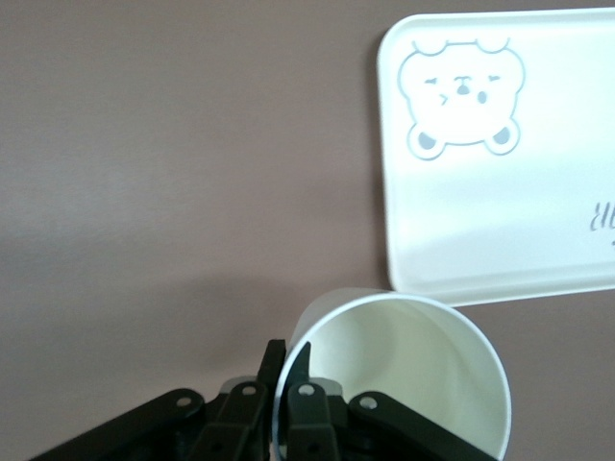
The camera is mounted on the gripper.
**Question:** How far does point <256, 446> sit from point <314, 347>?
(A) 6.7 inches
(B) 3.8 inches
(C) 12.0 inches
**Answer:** (B) 3.8 inches

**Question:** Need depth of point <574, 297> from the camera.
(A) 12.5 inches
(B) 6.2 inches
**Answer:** (A) 12.5 inches

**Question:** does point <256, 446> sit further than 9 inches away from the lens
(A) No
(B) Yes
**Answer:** (A) No

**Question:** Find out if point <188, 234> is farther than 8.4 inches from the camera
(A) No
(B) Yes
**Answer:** (B) Yes

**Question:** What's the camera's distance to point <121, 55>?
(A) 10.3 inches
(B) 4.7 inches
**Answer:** (A) 10.3 inches

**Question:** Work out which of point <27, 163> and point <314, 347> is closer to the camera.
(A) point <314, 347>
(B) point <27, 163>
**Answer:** (A) point <314, 347>

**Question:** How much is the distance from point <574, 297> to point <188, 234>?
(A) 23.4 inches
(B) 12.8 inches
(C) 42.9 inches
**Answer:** (B) 12.8 inches

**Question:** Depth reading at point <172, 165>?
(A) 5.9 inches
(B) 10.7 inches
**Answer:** (B) 10.7 inches

